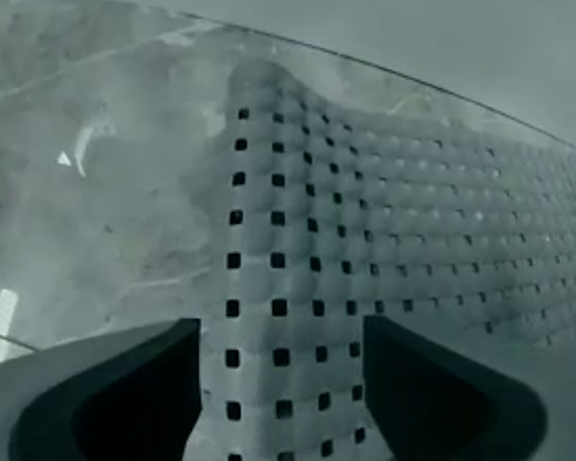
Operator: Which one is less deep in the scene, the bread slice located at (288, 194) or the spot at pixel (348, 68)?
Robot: This photo doesn't show any bread slice.
Operator: Is the spot at pixel (507, 120) set back farther from the camera than the spot at pixel (51, 24)? Yes or no?
Robot: yes
Operator: Give a pixel on the mat, and its distance along the optical axis in millimetres.
Robot: (434, 235), 205mm
